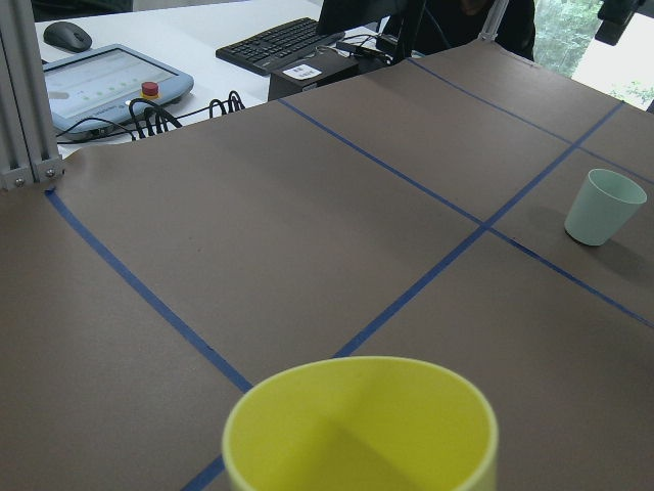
Is the tablet at (101, 83) nearer than 430 millimetres to the camera or not? Yes or no?
Answer:
No.
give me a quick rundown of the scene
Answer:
A brown work surface marked with crossing blue lines fills most of the view, with a yellow round-rimmed object up close at the bottom and a pale green cup on the right. Behind it is a white desk with a mouse, a keyboard, a monitor and a control panel with a red button, plus some black cables.
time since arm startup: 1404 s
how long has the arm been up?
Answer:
The arm has been up for 1404 s.
I'd like the distance from the camera to point (203, 383). (in mm)
Answer:
Around 390 millimetres.
Estimate the real-world distance between the keyboard at (281, 43) and the metal post at (26, 93). (in mm)
Answer:
Around 831 millimetres.
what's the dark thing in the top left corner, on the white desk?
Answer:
a computer mouse
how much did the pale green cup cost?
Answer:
can't tell from the photo
How far from the camera would you say the keyboard at (281, 43) is (mm)?
Answer:
Around 1193 millimetres.
